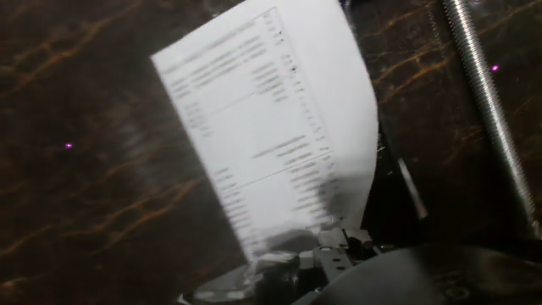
(1) Along the viewing direction, how far away is pixel (x=449, y=180)?
1. 20.0 in
2. 12.2 in
Solution: 2
(2) Need depth of pixel (x=119, y=69) from the camera.
1. 8.6 in
2. 17.2 in
3. 12.2 in
Solution: 3
(3) how far away is pixel (x=495, y=138) from the camera in this shot
1. 11.6 in
2. 7.4 in
Solution: 1
(4) I want to know how far pixel (x=2, y=210) is from the camera.
1. 20.8 in
2. 57.7 in
3. 12.5 in
4. 34.7 in
Solution: 3
(5) How far are pixel (x=495, y=138) and pixel (x=119, y=69) from each other?
1. 8.4 in
2. 11.8 in
3. 16.6 in
Solution: 2
(6) So is pixel (x=79, y=174) further from the camera than 5 in, would you say?
1. No
2. Yes
Solution: 2
